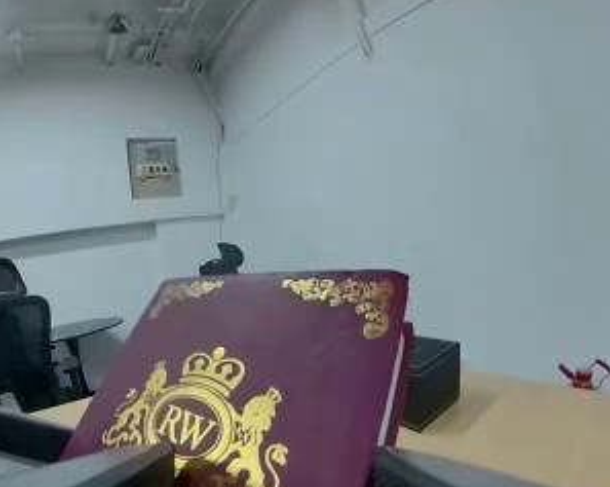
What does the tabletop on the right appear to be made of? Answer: Light-coloured wood or wood laminate
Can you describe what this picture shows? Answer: A maroon book with gold lions, a crown and the letters RW is held up in front of the camera in a white-walled room with a light wooden table and black office chairs.
What's the range from the camera to the point at (x=339, y=385) in metres? Answer in JSON. Answer: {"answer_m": 0.09}
From where the camera sits, does the point at (x=226, y=17) lie nearer than the point at (x=31, y=313)? Answer in JSON. Answer: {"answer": false}
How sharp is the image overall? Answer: It is a little soft, with fine details in the background looking blurry.
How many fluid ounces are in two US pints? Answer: 32 fluid ounces
Say the depth of the book near (x=237, y=481). Answer in metres. Answer in JSON. Answer: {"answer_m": 0.08}
